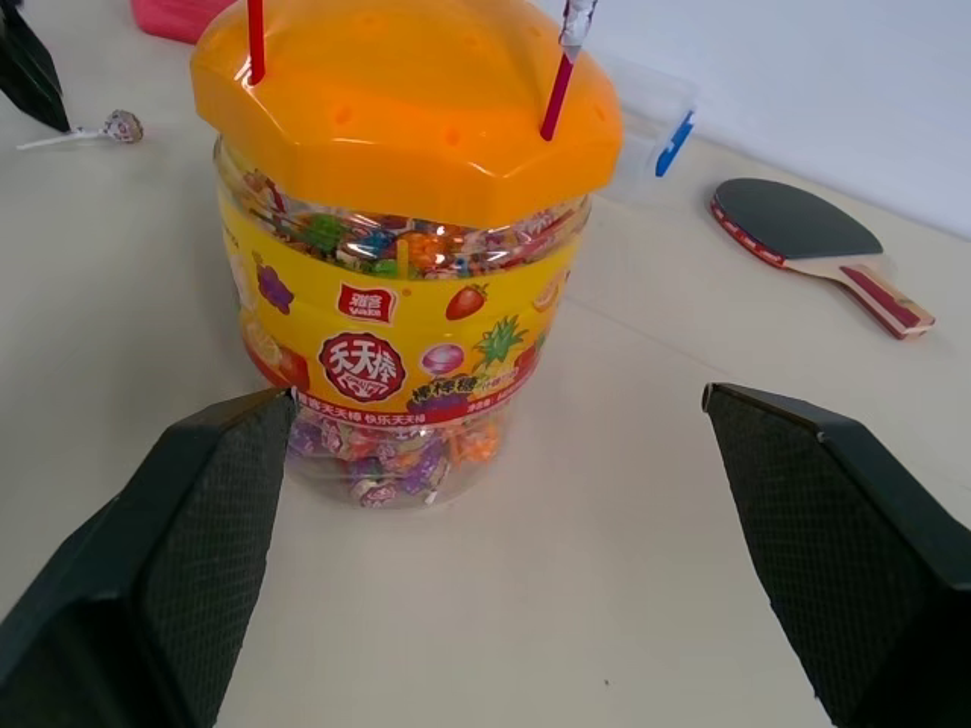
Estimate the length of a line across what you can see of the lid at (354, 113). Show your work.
True size ~ 12.8 cm
Endpoints: (199, 113), (619, 113)
Size in the image = 619 - 199 = 420 px
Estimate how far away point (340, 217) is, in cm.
16.6
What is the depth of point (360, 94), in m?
0.152
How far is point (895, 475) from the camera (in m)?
0.067
